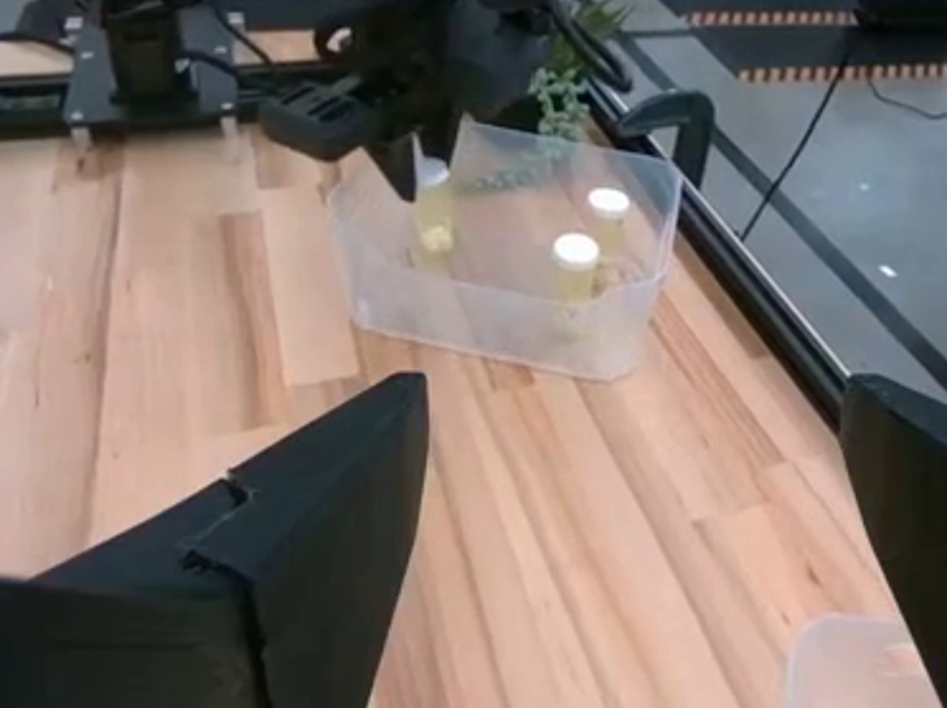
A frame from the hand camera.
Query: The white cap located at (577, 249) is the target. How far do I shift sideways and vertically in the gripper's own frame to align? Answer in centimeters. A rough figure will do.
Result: 1 to the left; 11 down
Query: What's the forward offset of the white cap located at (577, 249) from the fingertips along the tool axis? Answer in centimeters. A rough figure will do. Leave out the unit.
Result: 36
